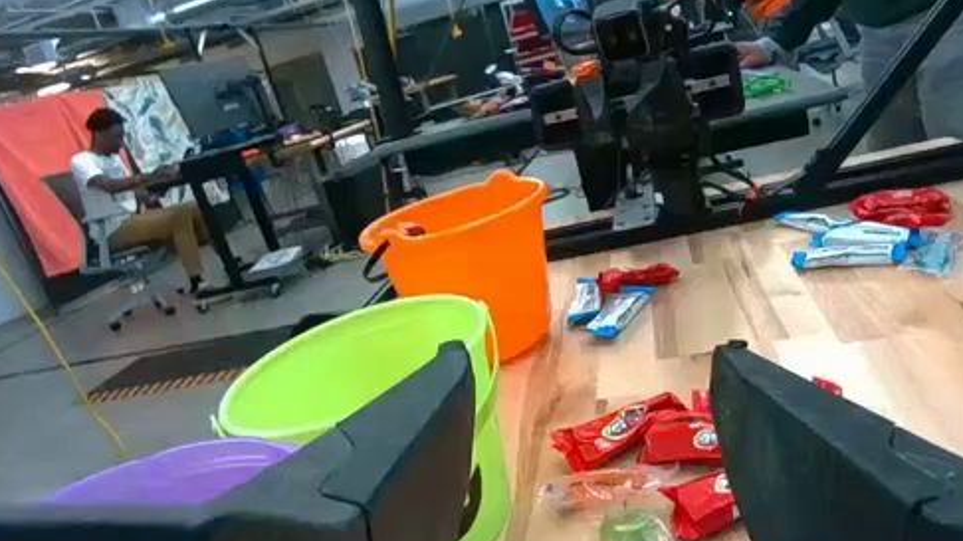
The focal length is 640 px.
Q: How far is the red-wrapped candy @ column 678, row 434 from the end of the gripper fingers?
[a] 0.283 metres
[b] 0.443 metres
A: [a] 0.283 metres
Q: Are my fingertips within 0.3 metres of the purple bucket @ column 199, row 470?
[a] Yes
[b] No
A: [a] Yes
Q: left/right + up/down from the gripper axis to the red wrapper @ column 704, row 510
[a] left: 0.072 metres / up: 0.168 metres
[b] left: 0.072 metres / down: 0.168 metres
[c] right: 0.072 metres / up: 0.168 metres
[d] right: 0.072 metres / down: 0.168 metres
A: [d] right: 0.072 metres / down: 0.168 metres
Q: What advance is still needed to bring the fingertips level with the orange bucket @ column 458, row 242?
[a] 0.785 metres
[b] 0.534 metres
[c] 0.363 metres
[d] 0.247 metres
A: [c] 0.363 metres
